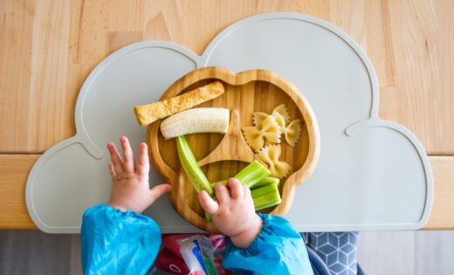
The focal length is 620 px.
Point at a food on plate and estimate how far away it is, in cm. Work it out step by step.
Position in the image: (177, 103)
Endpoints: (136, 117), (223, 87)
Apparent size = sqrt((223 - 136)^2 + (117 - 87)^2) = 92 px
Actual size: about 10.2 cm
Distance from the camera = focal length * actual size / apparent size = 620 * 10.2 / 92 = 68.7 cm
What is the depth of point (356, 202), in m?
0.715
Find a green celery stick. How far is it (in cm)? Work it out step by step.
Position in the image: (192, 166)
Endpoints: (176, 137), (209, 195)
Apparent size = sqrt((209 - 176)^2 + (195 - 137)^2) = 67 px
Actual size: about 7.3 cm
Distance from the camera = focal length * actual size / apparent size = 620 * 7.3 / 67 = 67.6 cm
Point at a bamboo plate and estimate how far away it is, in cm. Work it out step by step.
Position in the image: (233, 142)
Endpoints: (161, 174), (306, 100)
Apparent size = sqrt((306 - 161)^2 + (174 - 100)^2) = 163 px
Actual size: about 18.2 cm
Distance from the camera = focal length * actual size / apparent size = 620 * 18.2 / 163 = 69.2 cm
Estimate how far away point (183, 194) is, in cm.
68.5
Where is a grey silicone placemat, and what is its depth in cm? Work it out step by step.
Position in the image: (278, 44)
Endpoints: (54, 146), (421, 146)
Apparent size = 421 - 54 = 367 px
Actual size: about 43.1 cm
Distance from the camera = focal length * actual size / apparent size = 620 * 43.1 / 367 = 72.8 cm
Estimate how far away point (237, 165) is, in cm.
69.2
